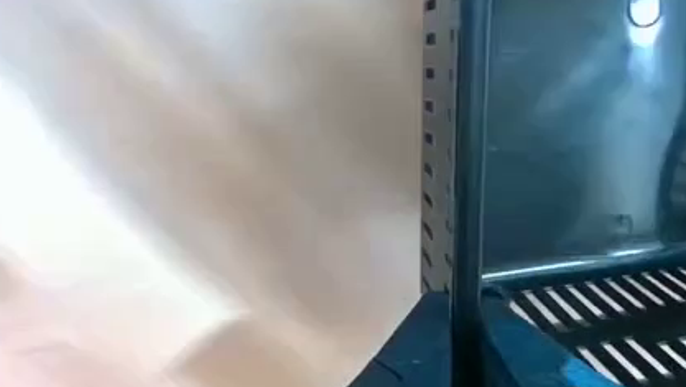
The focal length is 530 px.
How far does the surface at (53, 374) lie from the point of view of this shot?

18.8 cm

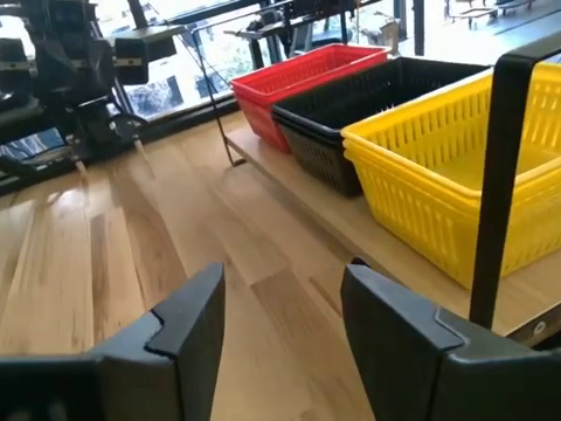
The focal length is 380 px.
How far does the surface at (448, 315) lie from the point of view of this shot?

7.6 cm

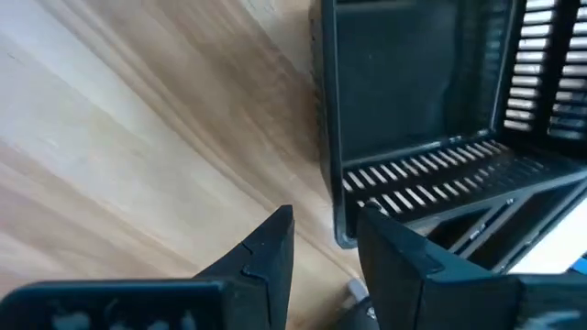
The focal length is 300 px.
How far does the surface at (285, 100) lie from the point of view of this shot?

15.7 cm

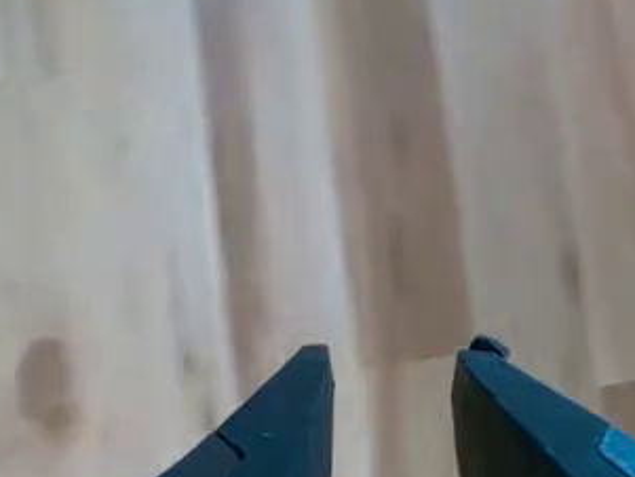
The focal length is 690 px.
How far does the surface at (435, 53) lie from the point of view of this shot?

25.8 cm

